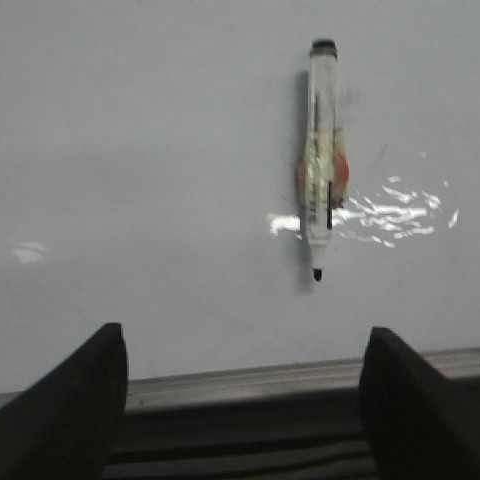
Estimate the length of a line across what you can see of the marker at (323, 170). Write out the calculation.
Actual size: about 12.6 cm
Edges: (323, 39), (323, 268)
Size in pixels = 268 - 39 = 229 px
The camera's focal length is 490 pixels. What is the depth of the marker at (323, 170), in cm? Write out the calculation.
Distance from the camera = focal length * actual size / size in pixels = 490 * 12.6 / 229 = 27.0 cm
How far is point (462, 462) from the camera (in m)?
0.069
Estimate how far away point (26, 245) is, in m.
0.300
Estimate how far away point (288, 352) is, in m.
0.305
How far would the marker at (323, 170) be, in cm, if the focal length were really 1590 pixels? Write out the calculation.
Distance from the camera = focal length * actual size / size in pixels = 1590 * 12.6 / 229 = 87.5 cm
